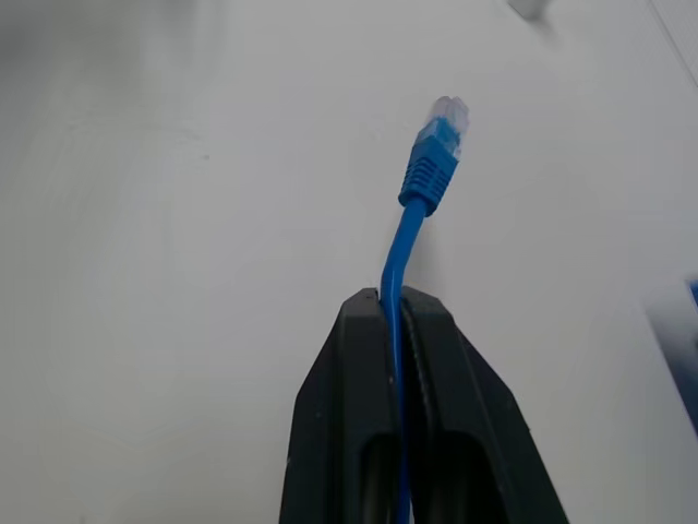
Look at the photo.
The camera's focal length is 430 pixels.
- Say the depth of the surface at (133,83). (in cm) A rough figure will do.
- 17 centimetres.
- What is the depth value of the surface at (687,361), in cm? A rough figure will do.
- 18 centimetres.
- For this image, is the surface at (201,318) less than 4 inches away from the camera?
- Nope.
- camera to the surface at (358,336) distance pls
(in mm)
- 73 millimetres.
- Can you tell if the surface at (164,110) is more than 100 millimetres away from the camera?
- Yep.
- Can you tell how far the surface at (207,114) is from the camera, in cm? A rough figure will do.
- 17 centimetres.
